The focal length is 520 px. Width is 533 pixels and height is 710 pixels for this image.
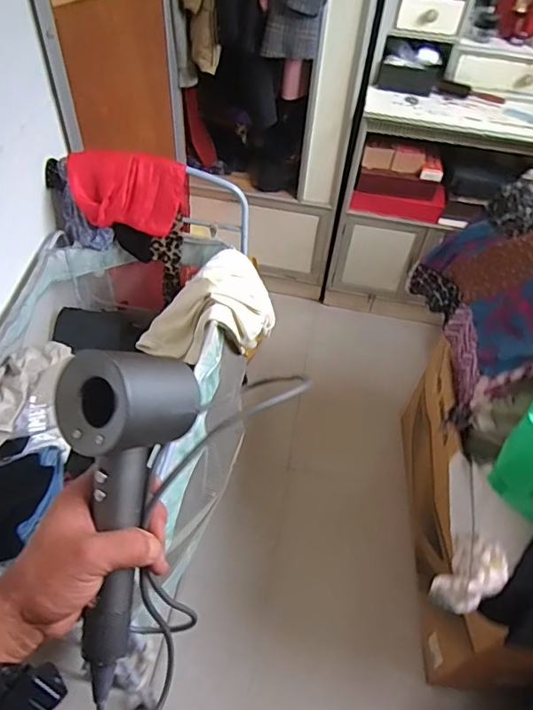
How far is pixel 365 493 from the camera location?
1.659m

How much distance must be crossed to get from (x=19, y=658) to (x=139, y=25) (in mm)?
1709

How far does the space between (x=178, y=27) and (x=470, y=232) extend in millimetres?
1121

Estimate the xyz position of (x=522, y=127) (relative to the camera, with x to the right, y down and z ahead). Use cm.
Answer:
(80.4, -71.3, 166.6)

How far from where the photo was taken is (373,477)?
172.1 cm

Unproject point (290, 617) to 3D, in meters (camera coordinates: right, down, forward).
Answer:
(0.068, 0.763, 1.474)

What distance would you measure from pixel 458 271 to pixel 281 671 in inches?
46.17

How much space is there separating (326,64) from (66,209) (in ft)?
2.988

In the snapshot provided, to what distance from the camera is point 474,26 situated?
5.778ft

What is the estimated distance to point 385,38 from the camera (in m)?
1.745

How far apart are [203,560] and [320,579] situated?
0.353 meters

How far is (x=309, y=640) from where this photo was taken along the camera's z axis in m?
1.443

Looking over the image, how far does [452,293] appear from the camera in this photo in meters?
1.279

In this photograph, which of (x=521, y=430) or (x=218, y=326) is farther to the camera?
(x=218, y=326)

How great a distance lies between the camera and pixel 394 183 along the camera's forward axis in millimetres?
1900

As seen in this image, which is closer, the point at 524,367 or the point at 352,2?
the point at 524,367

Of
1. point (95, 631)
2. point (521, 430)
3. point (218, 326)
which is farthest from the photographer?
point (218, 326)

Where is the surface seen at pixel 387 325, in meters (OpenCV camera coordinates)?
(0.531, -0.128, 2.281)

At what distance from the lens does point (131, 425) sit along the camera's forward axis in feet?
1.191

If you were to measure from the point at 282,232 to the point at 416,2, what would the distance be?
0.868 metres

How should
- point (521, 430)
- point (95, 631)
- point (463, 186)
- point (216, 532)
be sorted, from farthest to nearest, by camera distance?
point (463, 186) > point (216, 532) > point (521, 430) > point (95, 631)

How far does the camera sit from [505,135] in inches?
66.21

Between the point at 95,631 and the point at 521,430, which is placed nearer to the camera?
the point at 95,631
